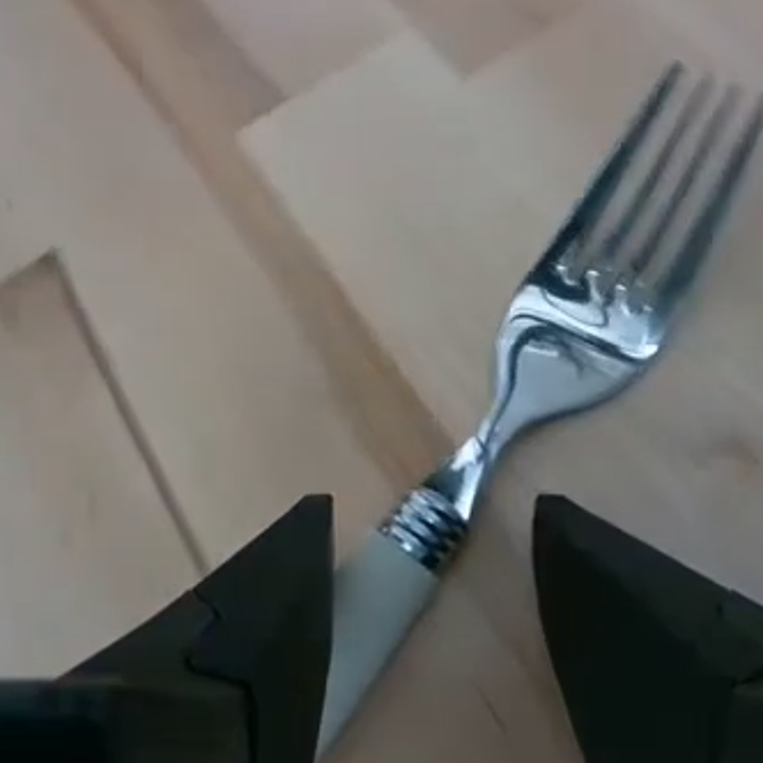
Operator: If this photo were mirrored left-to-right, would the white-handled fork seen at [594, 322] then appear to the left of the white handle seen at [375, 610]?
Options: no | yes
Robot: yes
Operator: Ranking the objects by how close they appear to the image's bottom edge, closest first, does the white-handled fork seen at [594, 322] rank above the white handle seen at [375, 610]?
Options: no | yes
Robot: no
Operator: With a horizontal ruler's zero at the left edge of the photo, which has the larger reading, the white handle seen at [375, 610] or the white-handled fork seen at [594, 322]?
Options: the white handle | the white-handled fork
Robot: the white-handled fork
